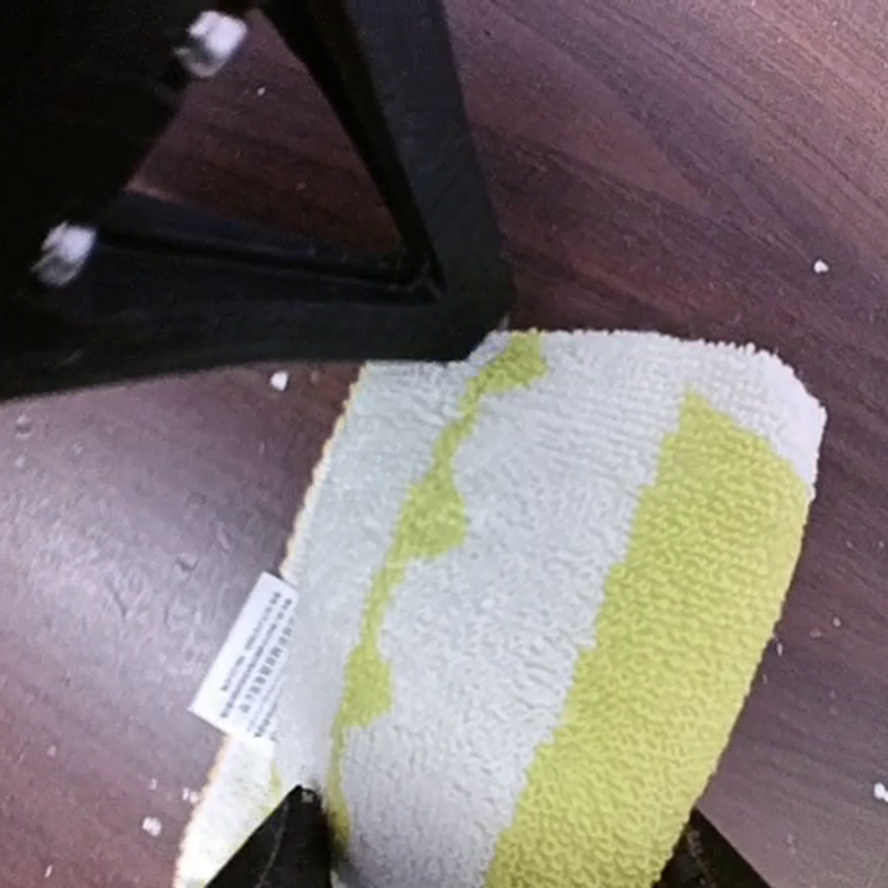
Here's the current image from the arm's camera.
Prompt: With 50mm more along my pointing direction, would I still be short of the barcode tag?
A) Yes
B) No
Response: B

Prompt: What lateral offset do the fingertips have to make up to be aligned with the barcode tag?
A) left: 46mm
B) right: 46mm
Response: A

